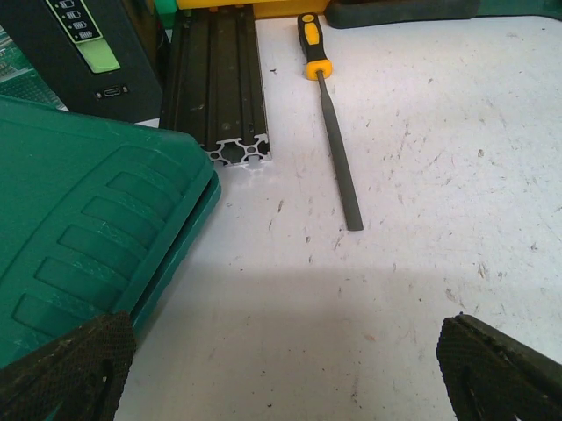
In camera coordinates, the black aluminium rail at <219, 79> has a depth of 8.2 in.
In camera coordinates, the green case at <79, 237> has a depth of 4.7 in.
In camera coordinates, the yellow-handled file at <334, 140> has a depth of 7.5 in.
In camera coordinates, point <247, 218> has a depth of 6.8 in.
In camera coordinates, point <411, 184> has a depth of 6.8 in.
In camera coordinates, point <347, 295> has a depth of 5.7 in.
